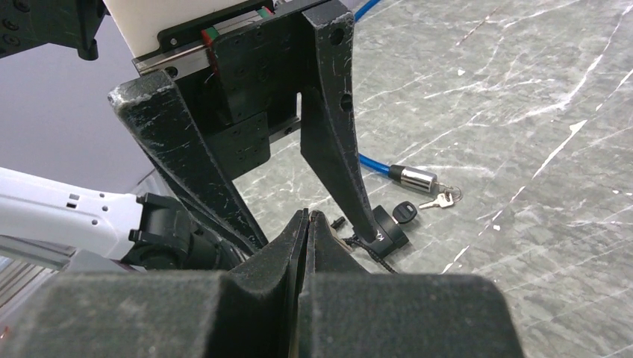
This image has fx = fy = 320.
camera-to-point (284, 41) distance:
0.140 meters.
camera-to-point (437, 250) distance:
0.377 meters.
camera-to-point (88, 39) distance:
0.167 meters.
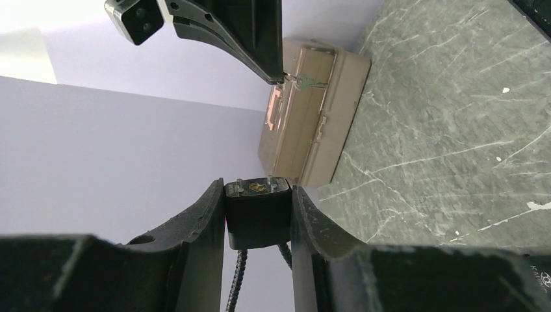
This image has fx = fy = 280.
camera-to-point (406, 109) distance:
0.624 meters.
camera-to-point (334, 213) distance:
0.876 meters.
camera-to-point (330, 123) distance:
0.795 meters.
